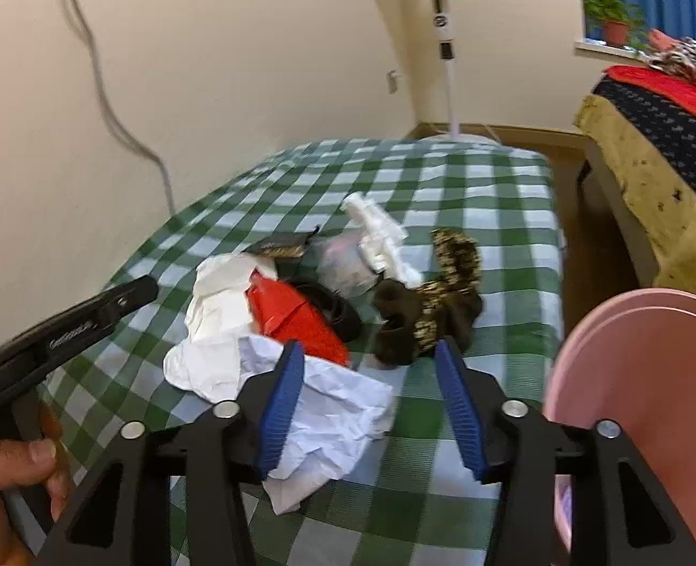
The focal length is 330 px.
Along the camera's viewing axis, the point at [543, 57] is 93.1 centimeters out.
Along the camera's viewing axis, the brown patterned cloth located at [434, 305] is 19.7 centimeters out.
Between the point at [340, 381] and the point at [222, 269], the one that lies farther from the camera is the point at [222, 269].
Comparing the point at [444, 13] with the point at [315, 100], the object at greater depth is the point at [444, 13].
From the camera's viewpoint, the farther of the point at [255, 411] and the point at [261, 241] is the point at [261, 241].
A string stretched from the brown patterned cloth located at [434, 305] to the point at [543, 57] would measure 138.5 centimeters.
